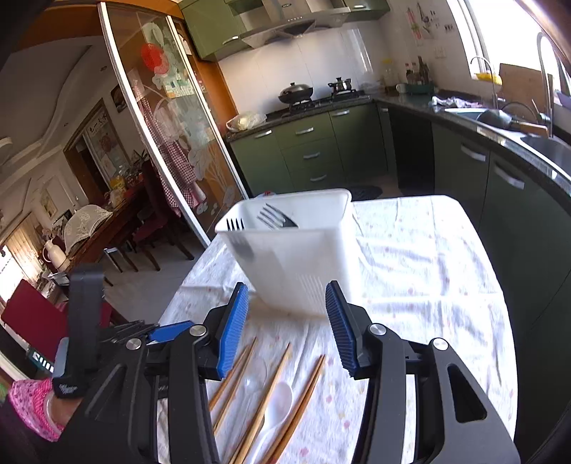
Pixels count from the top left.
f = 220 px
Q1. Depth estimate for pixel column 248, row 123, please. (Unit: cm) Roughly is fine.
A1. 170 cm

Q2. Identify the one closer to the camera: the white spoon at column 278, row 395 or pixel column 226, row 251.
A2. the white spoon at column 278, row 395

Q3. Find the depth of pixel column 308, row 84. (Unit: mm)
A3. 1804 mm

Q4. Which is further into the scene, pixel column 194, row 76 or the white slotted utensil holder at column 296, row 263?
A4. pixel column 194, row 76

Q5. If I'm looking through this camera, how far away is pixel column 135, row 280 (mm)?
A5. 2013 mm

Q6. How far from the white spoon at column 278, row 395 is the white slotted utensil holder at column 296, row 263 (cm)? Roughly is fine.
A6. 16 cm

